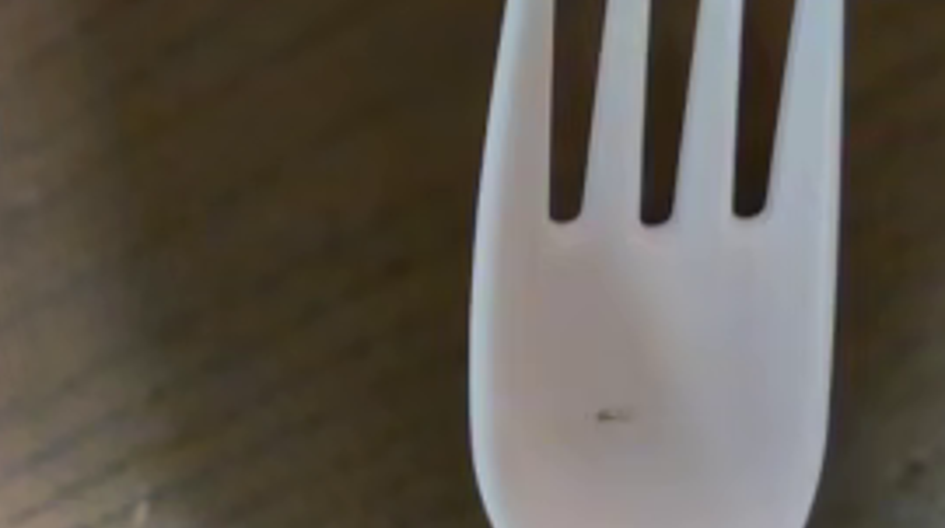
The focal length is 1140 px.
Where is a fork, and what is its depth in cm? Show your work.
Pixel: (649, 326)
Edge pixels: (470, 403), (823, 418)
Size in pixels = sqrt((823 - 470)^2 + (418 - 403)^2) = 353 px
Actual size: about 2.6 cm
Distance = focal length * actual size / size in pixels = 1140 * 2.6 / 353 = 8.4 cm
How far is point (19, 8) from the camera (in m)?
0.078
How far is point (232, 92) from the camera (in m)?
0.079
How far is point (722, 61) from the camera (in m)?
0.076
